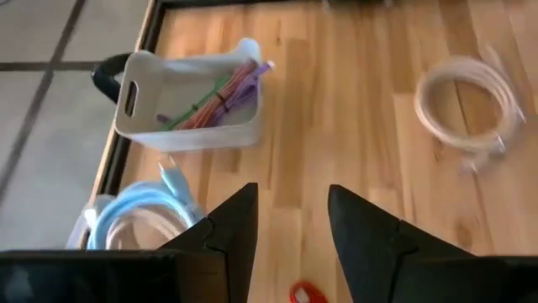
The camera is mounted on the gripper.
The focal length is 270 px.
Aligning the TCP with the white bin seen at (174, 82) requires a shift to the left.
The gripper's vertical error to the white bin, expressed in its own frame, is 1.2 cm up.
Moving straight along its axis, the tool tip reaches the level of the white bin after 36.5 cm.
